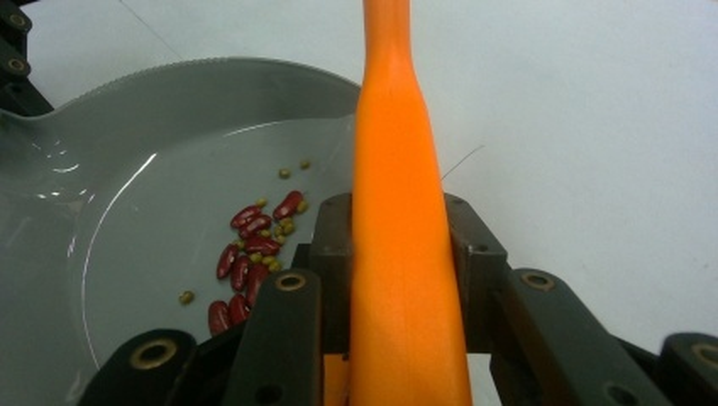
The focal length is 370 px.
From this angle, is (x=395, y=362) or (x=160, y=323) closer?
(x=395, y=362)

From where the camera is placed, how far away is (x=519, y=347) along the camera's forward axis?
0.215 ft

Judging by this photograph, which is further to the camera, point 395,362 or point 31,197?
point 31,197

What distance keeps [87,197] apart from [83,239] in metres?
0.03

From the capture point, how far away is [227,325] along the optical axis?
0.14 meters

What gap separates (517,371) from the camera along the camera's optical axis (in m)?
0.07

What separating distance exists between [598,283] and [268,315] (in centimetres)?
13.8

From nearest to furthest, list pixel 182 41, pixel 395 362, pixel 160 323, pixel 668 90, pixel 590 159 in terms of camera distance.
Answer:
pixel 395 362 < pixel 160 323 < pixel 590 159 < pixel 668 90 < pixel 182 41

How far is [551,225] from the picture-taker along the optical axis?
0.524 ft

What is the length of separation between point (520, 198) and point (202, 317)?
14.7cm

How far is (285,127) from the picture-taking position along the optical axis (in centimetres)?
20.6

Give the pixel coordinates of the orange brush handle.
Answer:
[403, 254]

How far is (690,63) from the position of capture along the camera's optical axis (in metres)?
0.22

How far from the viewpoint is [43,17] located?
0.953ft

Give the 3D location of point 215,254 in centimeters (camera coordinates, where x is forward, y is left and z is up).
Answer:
(16.3, 6.3, -2.3)

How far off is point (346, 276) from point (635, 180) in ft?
0.54

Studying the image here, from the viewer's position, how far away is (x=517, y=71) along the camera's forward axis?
222 mm

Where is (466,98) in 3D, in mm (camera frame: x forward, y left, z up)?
(210, -62, 59)
